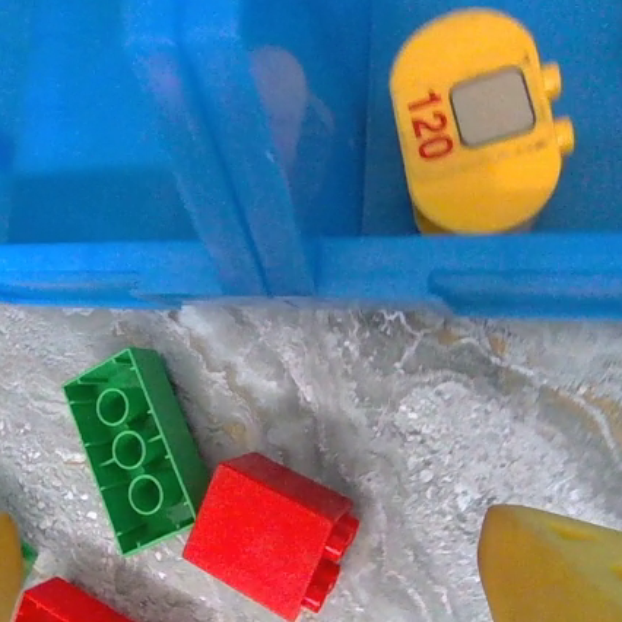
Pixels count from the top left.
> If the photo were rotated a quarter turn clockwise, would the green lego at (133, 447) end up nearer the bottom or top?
top
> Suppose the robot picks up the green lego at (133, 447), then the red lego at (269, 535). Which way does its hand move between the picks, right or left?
right
